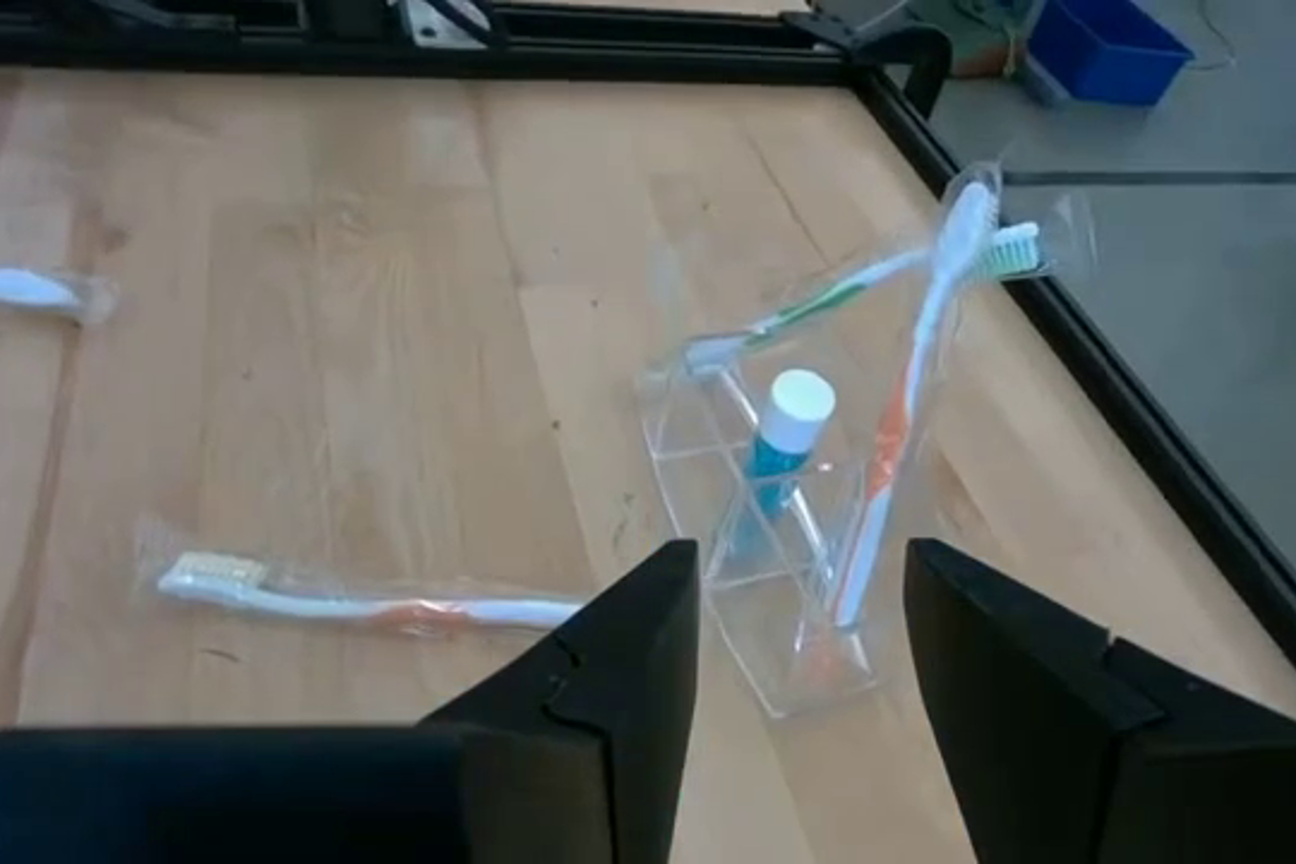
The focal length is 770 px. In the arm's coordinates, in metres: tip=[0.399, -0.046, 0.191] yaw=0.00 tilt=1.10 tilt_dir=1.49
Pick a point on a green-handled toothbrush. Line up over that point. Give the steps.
Green-handled toothbrush: at (824, 298)
Where the gripper would land: below the image
Offset right in the image ≈ 0.043 m
Offset up in the image ≈ 0.187 m
Image right, in the arm's axes = (cos(yaw), sin(yaw)) = (cos(0.00), sin(0.00)) = (1.000, 0.000)
Image up, in the arm's axes = (-sin(yaw), cos(yaw)) = (0.000, 1.000)
Move = offset right × image right + offset up × image up = 0.043 × (1.000, 0.000) + 0.187 × (0.000, 1.000) = (0.043, 0.187) m
Goal = tip + move = (0.399, -0.046) + (0.043, 0.187) = (0.442, 0.141) m
Length of the move = √(0.043² + 0.187²) = 0.192 m
Lined up to begin with (within 0.02 m)? 0.192 ≥ 0.02, so no
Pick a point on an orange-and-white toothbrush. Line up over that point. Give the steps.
Orange-and-white toothbrush: at (898, 411)
Where the gripper would land: below the image
Offset right in the image ≈ 0.062 m
Offset up in the image ≈ 0.122 m
Image right, in the arm's axes = (cos(yaw), sin(yaw)) = (cos(0.00), sin(0.00)) = (1.000, 0.000)
Image up, in the arm's axes = (-sin(yaw), cos(yaw)) = (0.000, 1.000)
Move = offset right × image right + offset up × image up = 0.062 × (1.000, 0.000) + 0.122 × (0.000, 1.000) = (0.062, 0.122) m
Goal = tip + move = (0.399, -0.046) + (0.062, 0.122) = (0.461, 0.076) m
Length of the move = √(0.062² + 0.122²) = 0.137 m
Lined up to begin with (within 0.02 m)? 0.137 ≥ 0.02, so no
